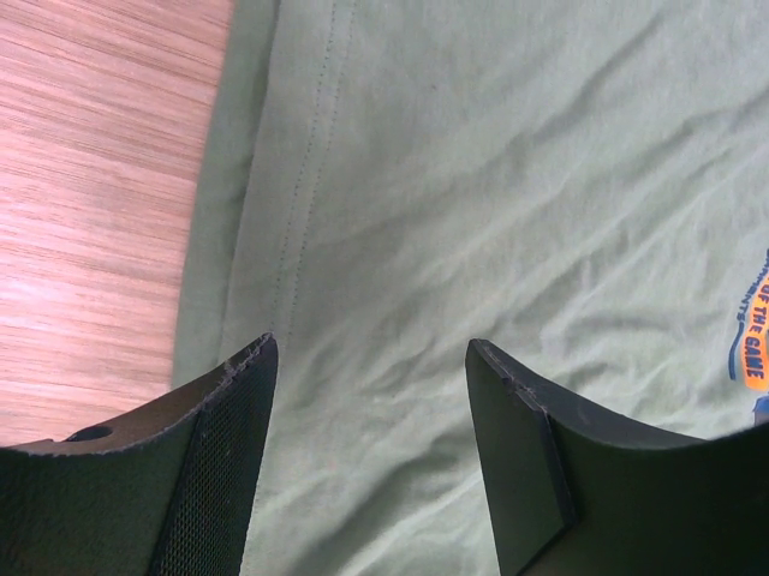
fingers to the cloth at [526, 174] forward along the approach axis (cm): 6.4
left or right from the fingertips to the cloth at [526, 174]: right
